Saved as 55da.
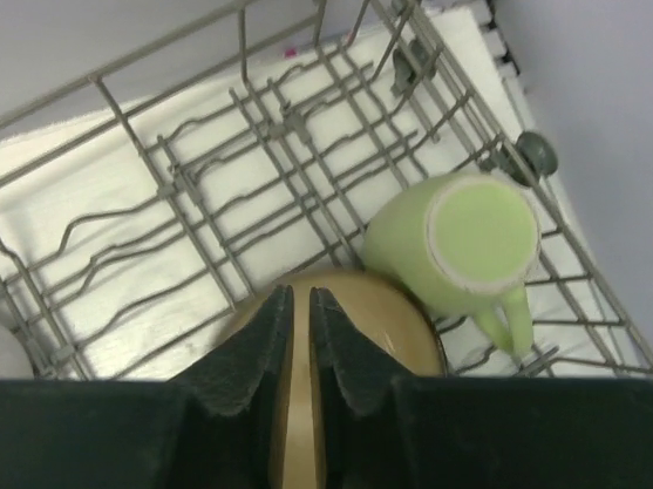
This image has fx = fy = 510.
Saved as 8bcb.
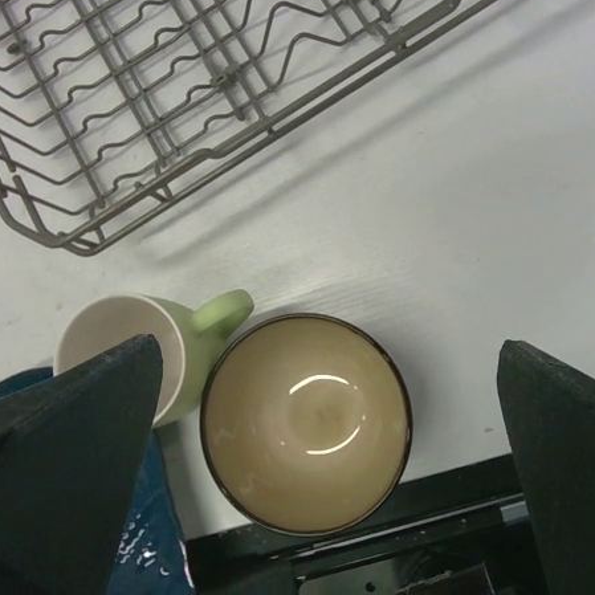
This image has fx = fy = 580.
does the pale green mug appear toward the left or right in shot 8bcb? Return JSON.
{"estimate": "left"}
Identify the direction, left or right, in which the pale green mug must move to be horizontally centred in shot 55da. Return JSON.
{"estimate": "left"}
